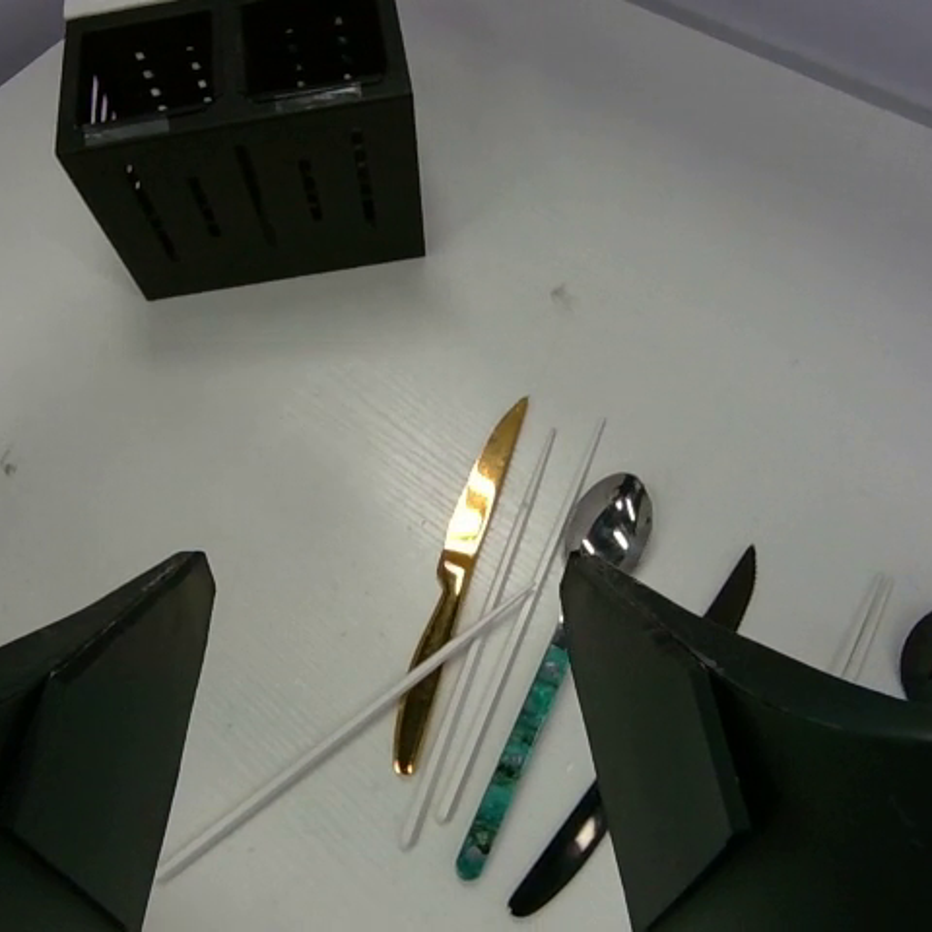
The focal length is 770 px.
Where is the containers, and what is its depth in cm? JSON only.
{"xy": [243, 185], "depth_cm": 42.3}
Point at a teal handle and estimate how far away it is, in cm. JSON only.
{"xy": [513, 758], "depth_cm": 35.9}
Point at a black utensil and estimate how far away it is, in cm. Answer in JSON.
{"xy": [560, 861], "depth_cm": 34.3}
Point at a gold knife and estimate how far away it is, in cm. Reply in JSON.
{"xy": [470, 564], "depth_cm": 40.8}
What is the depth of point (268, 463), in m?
0.45
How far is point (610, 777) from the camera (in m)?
0.12
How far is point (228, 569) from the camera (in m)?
0.42
